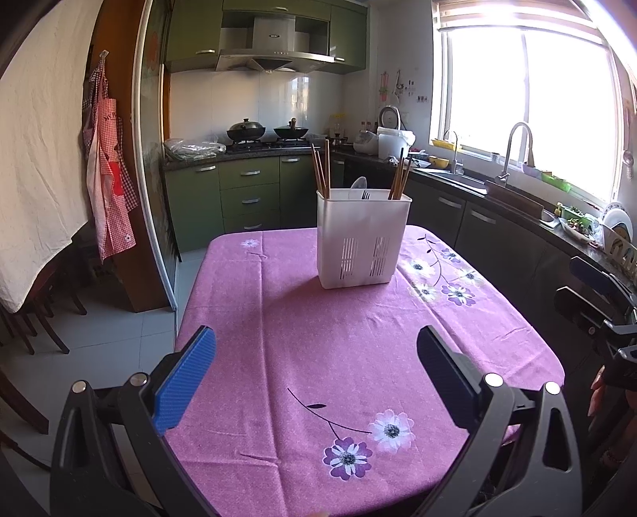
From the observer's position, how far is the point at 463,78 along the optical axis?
116.2 centimetres

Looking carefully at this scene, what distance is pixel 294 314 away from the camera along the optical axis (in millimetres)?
360

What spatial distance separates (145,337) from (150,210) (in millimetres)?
705

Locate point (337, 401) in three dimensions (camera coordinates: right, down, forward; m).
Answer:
(0.024, 0.156, 0.240)

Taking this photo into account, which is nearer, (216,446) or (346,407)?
(216,446)

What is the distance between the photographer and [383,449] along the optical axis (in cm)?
18.6

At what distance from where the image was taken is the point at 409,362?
0.931ft

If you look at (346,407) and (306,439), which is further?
(346,407)

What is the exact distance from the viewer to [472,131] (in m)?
1.292

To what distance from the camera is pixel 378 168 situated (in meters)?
1.359

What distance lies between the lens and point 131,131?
2.558 feet

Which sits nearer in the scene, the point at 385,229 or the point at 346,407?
the point at 346,407

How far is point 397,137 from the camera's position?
4.396 feet

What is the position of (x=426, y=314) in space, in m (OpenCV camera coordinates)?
(0.180, 0.087, 0.362)

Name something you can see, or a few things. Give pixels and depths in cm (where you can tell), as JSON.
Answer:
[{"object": "pale spoon", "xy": [357, 185]}, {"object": "purple flowered tablecloth", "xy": [318, 358], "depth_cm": 29.3}]

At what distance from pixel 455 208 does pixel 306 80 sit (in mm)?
1998

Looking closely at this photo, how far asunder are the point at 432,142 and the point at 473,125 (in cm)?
36.3

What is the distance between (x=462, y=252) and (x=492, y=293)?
0.641 m
